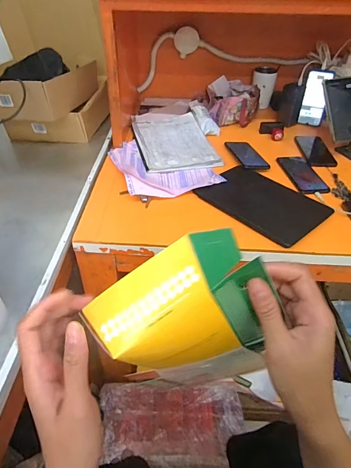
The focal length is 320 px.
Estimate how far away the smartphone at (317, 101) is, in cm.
103.0
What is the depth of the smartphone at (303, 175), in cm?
82.4
